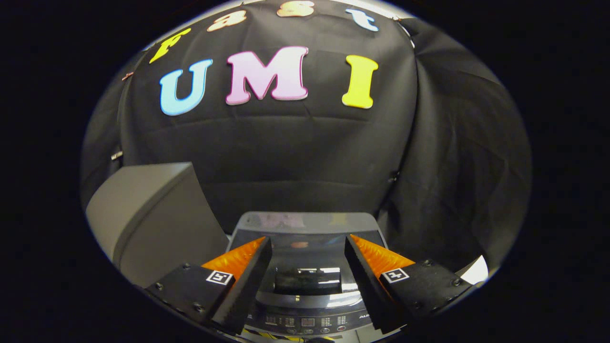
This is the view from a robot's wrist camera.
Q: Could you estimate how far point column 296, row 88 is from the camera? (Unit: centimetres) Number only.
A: 39.0
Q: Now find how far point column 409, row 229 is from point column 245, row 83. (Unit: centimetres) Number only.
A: 89.2
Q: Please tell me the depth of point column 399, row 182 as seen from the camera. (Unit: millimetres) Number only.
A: 604
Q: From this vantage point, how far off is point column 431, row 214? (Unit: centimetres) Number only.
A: 46.7
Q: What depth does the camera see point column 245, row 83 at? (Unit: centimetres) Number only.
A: 36.1
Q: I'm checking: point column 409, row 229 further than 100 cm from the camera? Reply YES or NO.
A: NO
